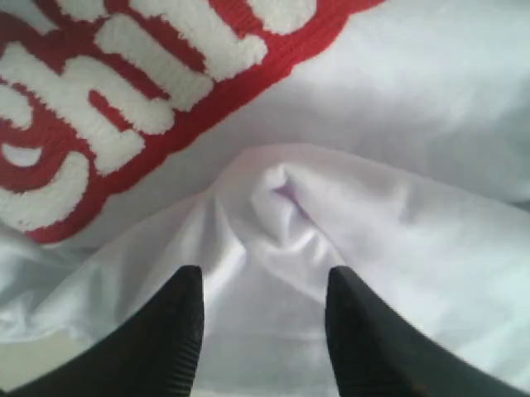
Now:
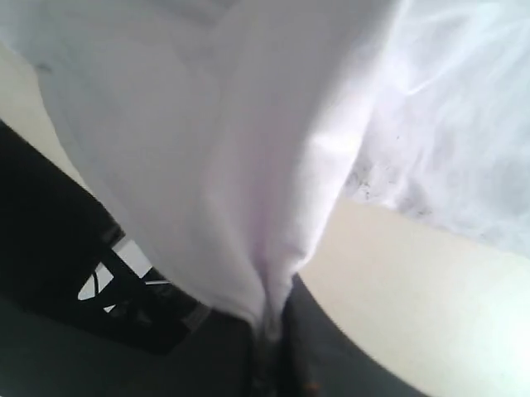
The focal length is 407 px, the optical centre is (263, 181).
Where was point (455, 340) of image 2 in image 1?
out of view
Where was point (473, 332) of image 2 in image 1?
out of view
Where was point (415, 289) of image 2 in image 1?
out of view
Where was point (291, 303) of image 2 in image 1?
on the gripper
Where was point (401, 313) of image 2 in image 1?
out of view
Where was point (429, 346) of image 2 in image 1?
out of view
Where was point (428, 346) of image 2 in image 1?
out of view
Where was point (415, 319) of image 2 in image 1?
out of view
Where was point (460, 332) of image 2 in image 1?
out of view
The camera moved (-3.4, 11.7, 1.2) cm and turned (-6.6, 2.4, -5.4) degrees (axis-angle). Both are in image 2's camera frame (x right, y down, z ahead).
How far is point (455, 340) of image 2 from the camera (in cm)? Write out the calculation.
In image 1: out of view, so can't triangulate
Depth: about 30.0 cm
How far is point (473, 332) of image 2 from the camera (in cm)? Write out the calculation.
In image 1: out of view, so can't triangulate
Depth: about 29.7 cm
